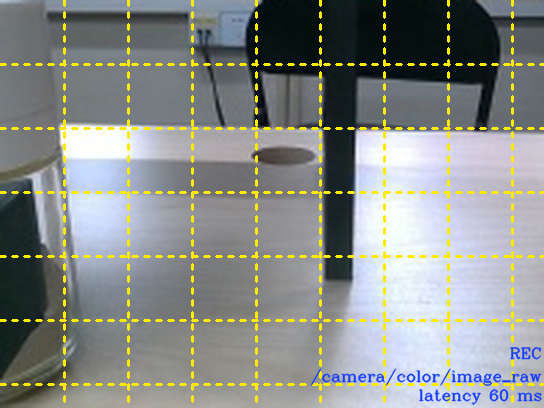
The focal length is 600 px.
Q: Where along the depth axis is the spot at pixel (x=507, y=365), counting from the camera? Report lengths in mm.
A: Around 223 mm.
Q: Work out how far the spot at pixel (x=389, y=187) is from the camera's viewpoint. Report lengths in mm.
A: Around 406 mm.
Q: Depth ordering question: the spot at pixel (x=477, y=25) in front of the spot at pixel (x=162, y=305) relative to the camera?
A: No.
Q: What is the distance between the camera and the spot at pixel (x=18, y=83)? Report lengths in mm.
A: Around 176 mm.
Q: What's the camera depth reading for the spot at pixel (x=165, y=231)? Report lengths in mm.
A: Around 339 mm.
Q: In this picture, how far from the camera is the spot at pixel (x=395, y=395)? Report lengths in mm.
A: Around 208 mm.
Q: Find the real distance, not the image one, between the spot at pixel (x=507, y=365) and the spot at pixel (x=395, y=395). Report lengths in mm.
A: Around 47 mm.
